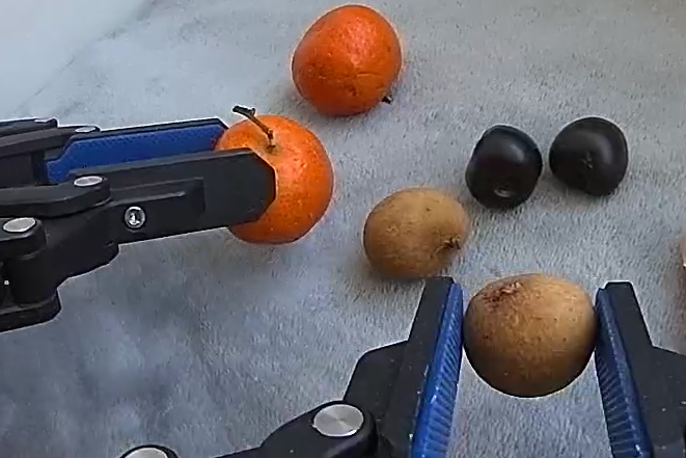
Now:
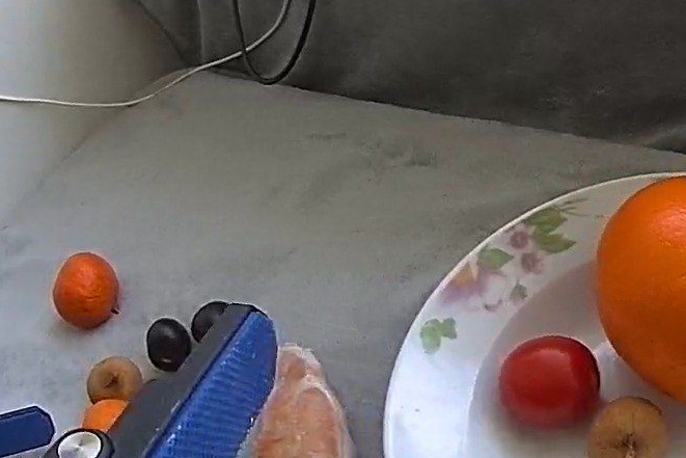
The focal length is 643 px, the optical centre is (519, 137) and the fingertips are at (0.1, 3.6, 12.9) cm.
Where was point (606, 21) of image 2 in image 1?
out of view
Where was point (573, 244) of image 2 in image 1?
out of view
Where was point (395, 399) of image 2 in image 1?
out of view
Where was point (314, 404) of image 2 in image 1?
out of view
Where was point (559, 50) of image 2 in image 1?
out of view
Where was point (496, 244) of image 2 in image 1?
out of view
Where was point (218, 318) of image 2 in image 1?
[600, 144]
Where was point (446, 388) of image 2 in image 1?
out of view
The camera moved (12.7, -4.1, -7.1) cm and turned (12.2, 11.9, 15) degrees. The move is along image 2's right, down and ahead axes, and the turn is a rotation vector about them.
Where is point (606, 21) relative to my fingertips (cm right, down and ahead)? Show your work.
In image 1: out of view, so can't triangulate
Estimated depth ≈ 29.5 cm
Right of the camera = (x - centre x) * depth / focal length = (606 - 519) * 29.5 / 643 = 4.0 cm
Down from the camera = (y - centre y) * depth / focal length = (21 - 137) * 29.5 / 643 = -5.3 cm
From the fingertips = (right, down, depth) - fingertips = (4.0, -5.3, 29.5) - (0.1, 3.6, 12.9) = (3.9, -8.9, 16.6) cm
If I closed now, would that point be between the fingertips? no
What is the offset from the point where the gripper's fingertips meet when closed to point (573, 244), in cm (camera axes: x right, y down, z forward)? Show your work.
In image 1: out of view, so can't triangulate
Estimated depth ≈ 23.9 cm
Right of the camera = (x - centre x) * depth / focal length = (573 - 519) * 23.9 / 643 = 2.0 cm
Down from the camera = (y - centre y) * depth / focal length = (244 - 137) * 23.9 / 643 = 4.0 cm
From the fingertips = (right, down, depth) - fingertips = (2.0, 4.0, 23.9) - (0.1, 3.6, 12.9) = (1.9, 0.4, 11.0) cm
If I closed now, would that point be between the fingertips? no
